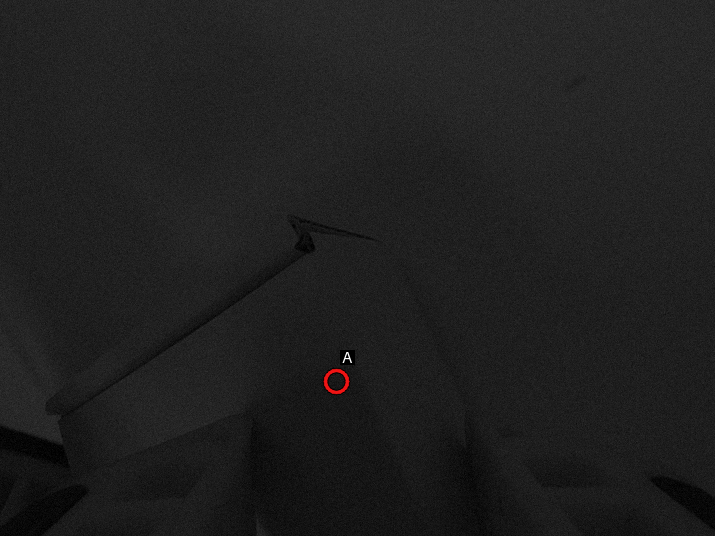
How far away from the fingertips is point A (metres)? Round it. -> Approximately 0.02 m.
